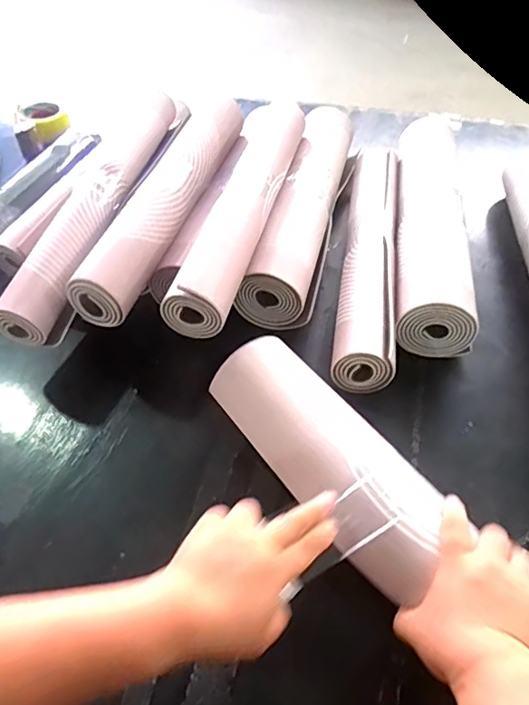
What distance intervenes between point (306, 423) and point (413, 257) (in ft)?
1.117

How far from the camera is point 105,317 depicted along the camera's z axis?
2.085 feet

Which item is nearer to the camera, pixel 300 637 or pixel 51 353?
pixel 300 637

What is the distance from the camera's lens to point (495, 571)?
0.377 m

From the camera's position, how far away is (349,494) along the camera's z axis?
46.5 cm

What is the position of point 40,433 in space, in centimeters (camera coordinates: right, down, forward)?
(-28.0, 10.1, 63.5)

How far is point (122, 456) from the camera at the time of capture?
62.1cm

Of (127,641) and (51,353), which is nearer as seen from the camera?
(127,641)

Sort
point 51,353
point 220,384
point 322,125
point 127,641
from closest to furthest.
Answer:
point 127,641 → point 220,384 → point 51,353 → point 322,125

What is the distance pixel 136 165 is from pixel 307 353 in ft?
1.299

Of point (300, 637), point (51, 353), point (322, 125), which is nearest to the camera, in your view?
point (300, 637)

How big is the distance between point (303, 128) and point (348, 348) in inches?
19.56

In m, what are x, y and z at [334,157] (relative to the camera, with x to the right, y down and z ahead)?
(0.124, -0.345, 0.898)

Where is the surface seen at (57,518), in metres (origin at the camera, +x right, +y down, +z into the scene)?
(-0.237, 0.190, 0.581)

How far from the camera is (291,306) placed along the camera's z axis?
708 mm

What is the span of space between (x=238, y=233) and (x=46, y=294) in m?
0.257

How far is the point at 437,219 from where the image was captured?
0.790 m

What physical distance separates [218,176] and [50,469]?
1.747ft

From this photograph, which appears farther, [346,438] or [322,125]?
[322,125]

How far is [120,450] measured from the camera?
624mm

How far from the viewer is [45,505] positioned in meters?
0.585

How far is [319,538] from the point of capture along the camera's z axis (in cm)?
42.4
